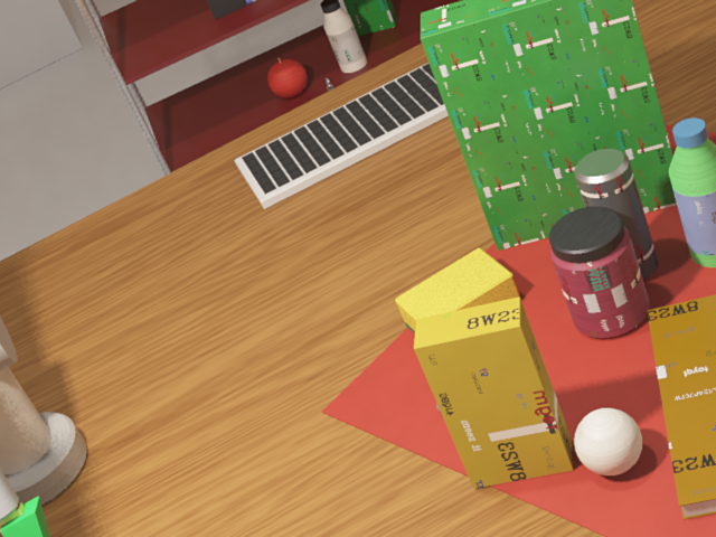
The box at (x=495, y=393) has a depth from the camera of 1.19 m.
In this image, the spot at (x=143, y=208) is behind the spot at (x=511, y=399) by roughly 0.68 m.
Seen from the camera, the spot at (x=474, y=405) lies at a depth of 1.20 m.
In the comparison between the ball at (x=608, y=442) and the sponge at (x=459, y=289), the closer to the camera is the ball.
The distance from the camera to the jar at (x=599, y=272) comes out to 1.31 m.
The spot at (x=321, y=167) has a depth from the camera of 1.77 m.
The spot at (x=629, y=118) has a depth from the camera of 1.42 m.
